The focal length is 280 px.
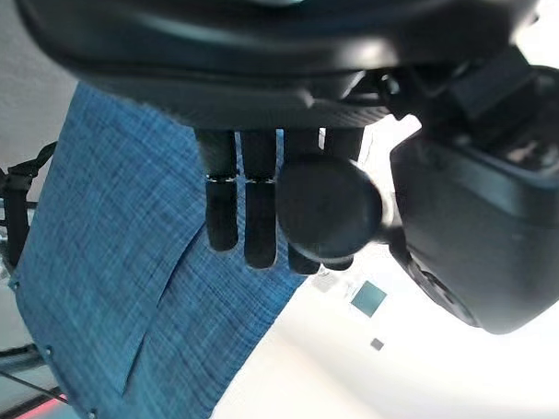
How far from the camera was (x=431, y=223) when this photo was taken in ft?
0.24

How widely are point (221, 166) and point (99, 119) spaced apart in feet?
0.99

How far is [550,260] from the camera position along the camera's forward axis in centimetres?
5.6

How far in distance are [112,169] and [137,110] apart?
7.5 centimetres

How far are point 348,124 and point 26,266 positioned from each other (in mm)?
512

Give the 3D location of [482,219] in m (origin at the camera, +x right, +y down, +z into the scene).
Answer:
(0.044, 0.002, 0.060)

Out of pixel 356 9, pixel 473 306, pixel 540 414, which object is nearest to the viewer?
pixel 356 9

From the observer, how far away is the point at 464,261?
2.70 inches

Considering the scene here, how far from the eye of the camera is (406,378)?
5.788ft

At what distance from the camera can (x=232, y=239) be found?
143mm

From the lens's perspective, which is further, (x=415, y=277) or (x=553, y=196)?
(x=415, y=277)

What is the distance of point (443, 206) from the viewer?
6.6 centimetres

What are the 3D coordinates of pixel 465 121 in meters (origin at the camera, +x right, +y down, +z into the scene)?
(0.039, -0.019, 0.059)

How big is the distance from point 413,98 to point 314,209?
37mm

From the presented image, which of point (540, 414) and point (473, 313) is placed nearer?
point (473, 313)

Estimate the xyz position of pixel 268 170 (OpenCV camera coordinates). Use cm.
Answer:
(-0.5, -1.8, 13.1)

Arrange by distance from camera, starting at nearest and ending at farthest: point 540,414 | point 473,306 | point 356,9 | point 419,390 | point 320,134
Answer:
point 356,9
point 473,306
point 320,134
point 540,414
point 419,390

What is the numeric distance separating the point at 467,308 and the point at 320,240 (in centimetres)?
4.5

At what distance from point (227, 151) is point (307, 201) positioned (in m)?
0.06

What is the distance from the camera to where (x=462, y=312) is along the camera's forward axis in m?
0.08

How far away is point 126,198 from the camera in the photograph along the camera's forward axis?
324 mm

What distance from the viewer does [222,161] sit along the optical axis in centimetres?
12.9

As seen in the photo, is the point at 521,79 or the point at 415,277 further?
the point at 415,277
